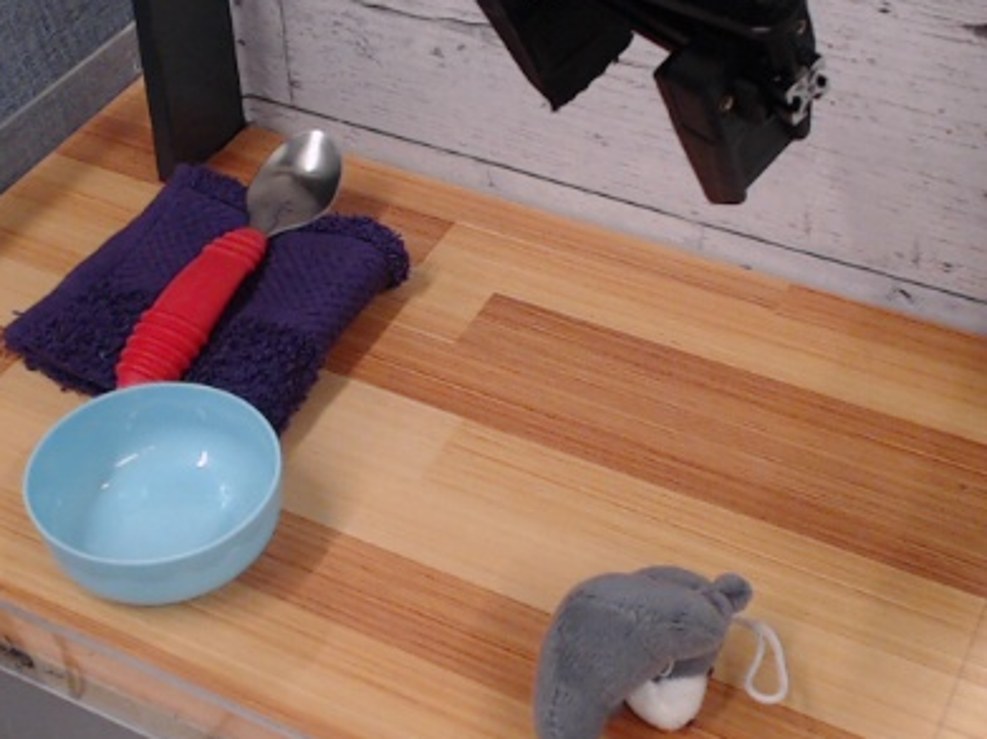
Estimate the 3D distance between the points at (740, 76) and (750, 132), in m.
0.031
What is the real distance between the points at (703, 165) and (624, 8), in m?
0.036
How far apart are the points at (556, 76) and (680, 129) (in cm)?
5.6
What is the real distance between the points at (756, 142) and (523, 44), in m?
0.058
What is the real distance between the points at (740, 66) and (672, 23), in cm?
1.9
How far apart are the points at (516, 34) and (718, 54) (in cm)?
6.6
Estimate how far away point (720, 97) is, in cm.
28.9
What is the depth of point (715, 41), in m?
0.285
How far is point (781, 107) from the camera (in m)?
0.288
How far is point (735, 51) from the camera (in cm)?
28.4
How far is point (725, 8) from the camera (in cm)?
27.2
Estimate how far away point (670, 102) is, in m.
0.300
